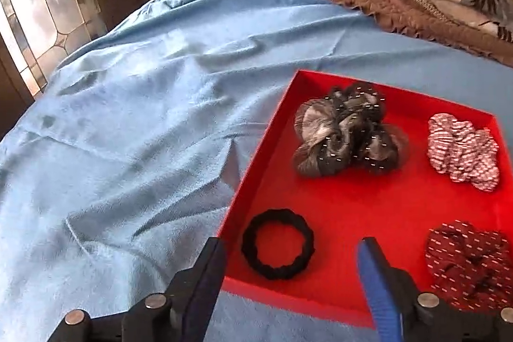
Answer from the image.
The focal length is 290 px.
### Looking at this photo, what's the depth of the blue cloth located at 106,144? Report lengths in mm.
286 millimetres

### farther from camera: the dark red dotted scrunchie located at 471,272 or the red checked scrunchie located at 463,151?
The red checked scrunchie

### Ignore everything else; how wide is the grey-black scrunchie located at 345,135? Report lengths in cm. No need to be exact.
8 centimetres

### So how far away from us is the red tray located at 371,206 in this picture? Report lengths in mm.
236 millimetres

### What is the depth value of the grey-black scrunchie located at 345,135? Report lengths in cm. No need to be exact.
22 centimetres

